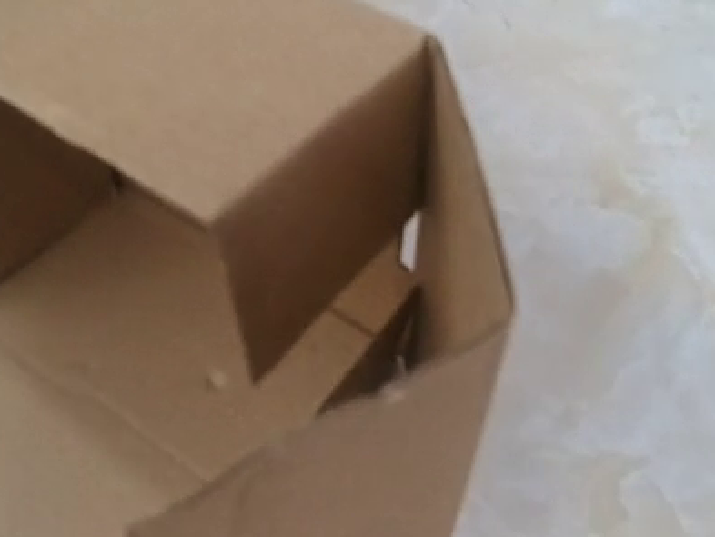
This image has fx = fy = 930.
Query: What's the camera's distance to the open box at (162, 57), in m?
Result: It's 0.162 metres away.
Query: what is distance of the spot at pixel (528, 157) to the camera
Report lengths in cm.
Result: Estimated at 28.4 centimetres.
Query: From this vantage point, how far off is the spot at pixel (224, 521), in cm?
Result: The spot at pixel (224, 521) sits about 12.1 centimetres away.
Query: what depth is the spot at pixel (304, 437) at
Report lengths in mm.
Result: Its depth is about 117 millimetres.
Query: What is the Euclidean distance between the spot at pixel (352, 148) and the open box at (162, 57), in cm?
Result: My estimate is 3.8 centimetres.
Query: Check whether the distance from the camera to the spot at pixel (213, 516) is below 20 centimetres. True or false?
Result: true
